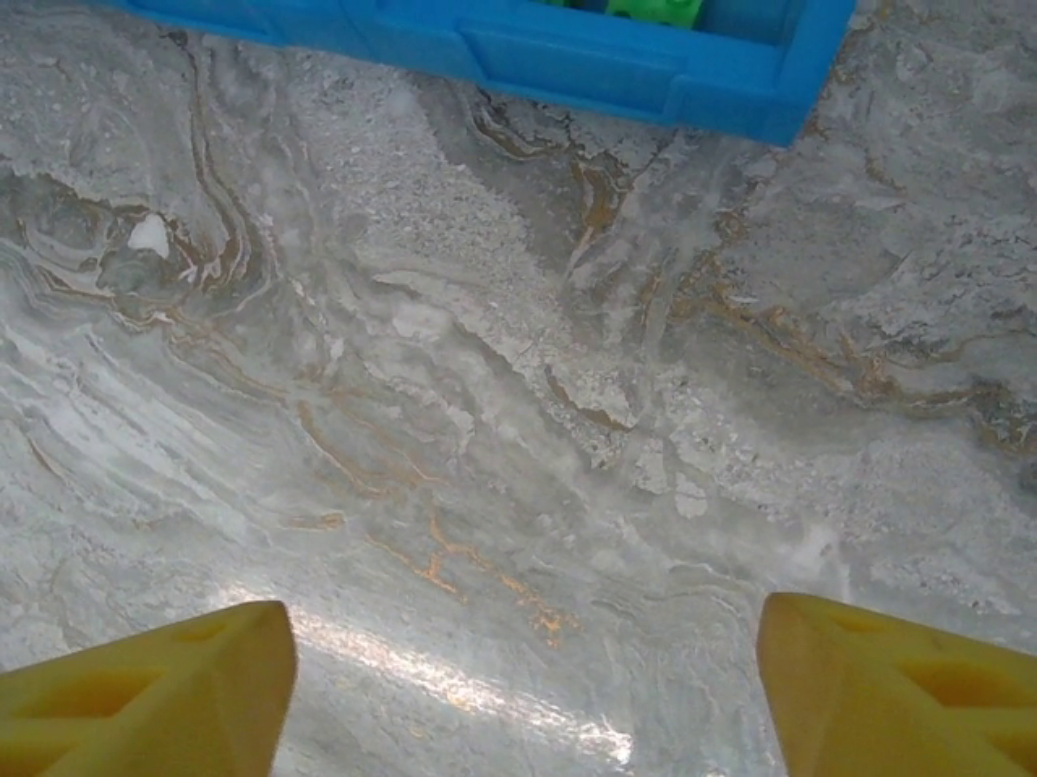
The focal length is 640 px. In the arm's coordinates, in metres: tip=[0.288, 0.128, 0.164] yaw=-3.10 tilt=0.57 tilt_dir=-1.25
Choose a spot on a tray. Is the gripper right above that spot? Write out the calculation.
Tray: at (567, 57)
Spot straight below the gripper: (596, 520)
Gap right in the image ~ 0.000 m
Gap up in the image ~ 0.149 m
Image right, in the arm's axes = (cos(yaw), sin(yaw)) = (cos(-3.10), sin(-3.10)) = (-0.999, -0.042)
Image up, in the arm's axes = (-sin(yaw), cos(yaw)) = (0.042, -0.999)
Move = gap right * image right + gap up * image up = 0.000 * (-0.999, -0.042) + 0.149 * (0.042, -0.999) = (0.006, -0.149) m
Target = tip + move = (0.288, 0.128) + (0.006, -0.149) = (0.294, -0.021) m
Length of the move = sqrt(0.006**2 + (-0.149)**2) = 0.149 m
Lined up (within 0.02 m)? 0.149 >= 0.02, so no
